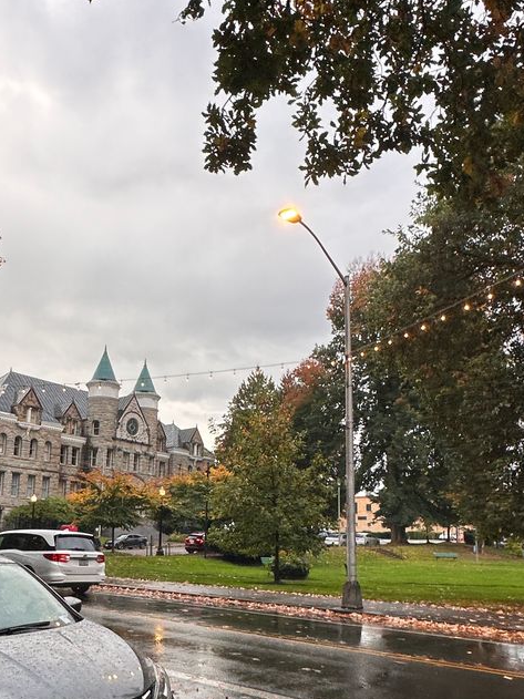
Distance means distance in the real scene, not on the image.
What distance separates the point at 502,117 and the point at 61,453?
64894mm

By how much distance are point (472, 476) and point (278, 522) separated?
734 centimetres

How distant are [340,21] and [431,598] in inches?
715

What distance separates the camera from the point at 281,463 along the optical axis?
25518mm

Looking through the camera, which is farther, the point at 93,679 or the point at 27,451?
the point at 27,451

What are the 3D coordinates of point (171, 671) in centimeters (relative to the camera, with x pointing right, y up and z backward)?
(-123, -444, -825)

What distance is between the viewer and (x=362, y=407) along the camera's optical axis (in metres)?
56.2

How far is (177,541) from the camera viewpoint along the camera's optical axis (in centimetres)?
5654

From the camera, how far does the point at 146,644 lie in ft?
33.9

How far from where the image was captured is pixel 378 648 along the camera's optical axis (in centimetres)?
1120

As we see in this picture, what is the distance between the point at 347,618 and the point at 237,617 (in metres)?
2.76

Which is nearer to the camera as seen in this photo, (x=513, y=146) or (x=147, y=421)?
(x=513, y=146)

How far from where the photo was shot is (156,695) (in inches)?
148

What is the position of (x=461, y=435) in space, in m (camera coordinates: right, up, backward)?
(6.21, -3.02, -22.09)

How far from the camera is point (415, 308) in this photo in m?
22.4

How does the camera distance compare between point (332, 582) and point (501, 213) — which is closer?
point (501, 213)

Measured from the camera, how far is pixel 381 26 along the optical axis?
7133 millimetres

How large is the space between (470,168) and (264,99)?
2218 millimetres

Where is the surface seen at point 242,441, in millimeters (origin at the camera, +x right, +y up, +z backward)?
(-930, -3890, -26205)

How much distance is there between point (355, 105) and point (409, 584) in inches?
871

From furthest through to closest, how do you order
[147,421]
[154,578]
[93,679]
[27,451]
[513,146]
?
[147,421] → [27,451] → [154,578] → [513,146] → [93,679]

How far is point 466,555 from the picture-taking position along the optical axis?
60.0 m

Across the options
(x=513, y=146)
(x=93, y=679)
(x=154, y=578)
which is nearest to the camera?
(x=93, y=679)
